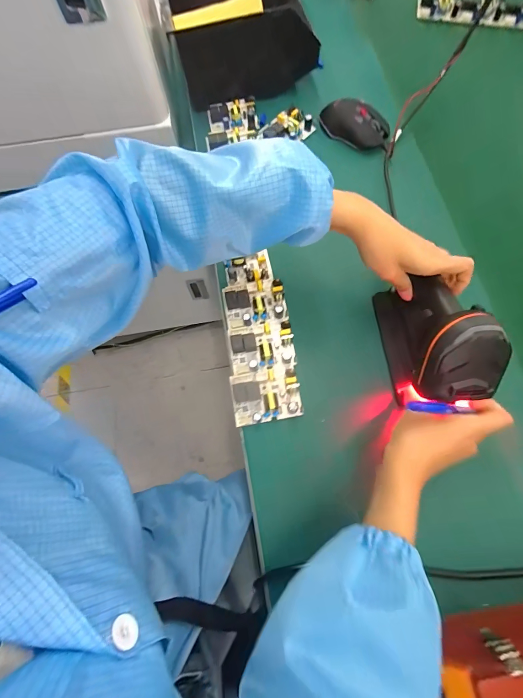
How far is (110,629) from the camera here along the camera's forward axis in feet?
0.701

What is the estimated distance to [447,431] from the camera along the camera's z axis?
30.0cm

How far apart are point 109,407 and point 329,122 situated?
3.439ft

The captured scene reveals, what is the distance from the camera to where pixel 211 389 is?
3.828 ft

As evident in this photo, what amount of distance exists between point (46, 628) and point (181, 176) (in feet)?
1.103

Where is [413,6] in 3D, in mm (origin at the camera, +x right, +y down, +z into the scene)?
(310, -697, 657)

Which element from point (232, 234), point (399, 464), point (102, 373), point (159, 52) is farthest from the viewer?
point (102, 373)

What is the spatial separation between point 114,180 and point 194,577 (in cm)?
49.1

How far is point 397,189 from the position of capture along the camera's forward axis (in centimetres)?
51.5

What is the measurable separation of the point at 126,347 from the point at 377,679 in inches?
46.57

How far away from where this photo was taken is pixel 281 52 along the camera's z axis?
1.637 ft

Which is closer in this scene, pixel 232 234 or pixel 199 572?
pixel 232 234

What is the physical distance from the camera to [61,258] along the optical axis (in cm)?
25.3

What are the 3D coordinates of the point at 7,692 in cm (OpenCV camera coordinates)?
(-12.1, 16.3, 15.3)

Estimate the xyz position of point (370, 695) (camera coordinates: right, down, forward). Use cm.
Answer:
(6.9, 21.9, 20.3)

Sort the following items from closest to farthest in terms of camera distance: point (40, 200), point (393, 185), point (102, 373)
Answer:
point (40, 200) → point (393, 185) → point (102, 373)

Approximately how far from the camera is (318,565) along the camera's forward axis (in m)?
0.260

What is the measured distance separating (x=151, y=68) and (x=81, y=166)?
0.946ft

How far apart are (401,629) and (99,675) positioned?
0.640 ft

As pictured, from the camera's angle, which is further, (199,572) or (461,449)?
(199,572)

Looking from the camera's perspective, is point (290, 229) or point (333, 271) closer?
point (290, 229)

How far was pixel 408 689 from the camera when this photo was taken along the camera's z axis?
8.26 inches

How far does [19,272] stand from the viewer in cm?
23.4
